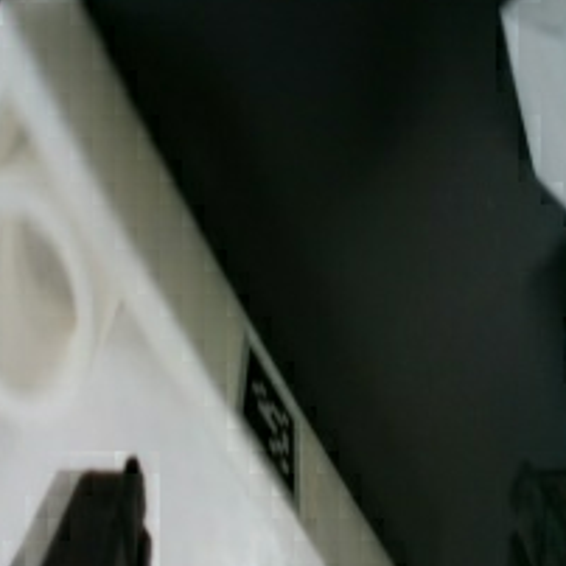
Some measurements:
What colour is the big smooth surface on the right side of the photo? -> It is a very dark grey, almost black.
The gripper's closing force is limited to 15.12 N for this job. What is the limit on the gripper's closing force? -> 15.12 N
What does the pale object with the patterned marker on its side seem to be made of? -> It seems to be made of plastic.
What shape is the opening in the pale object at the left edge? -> The opening looks rounded, like an oval or circle.
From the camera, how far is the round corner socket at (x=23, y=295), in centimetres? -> About 12.1 centimeters
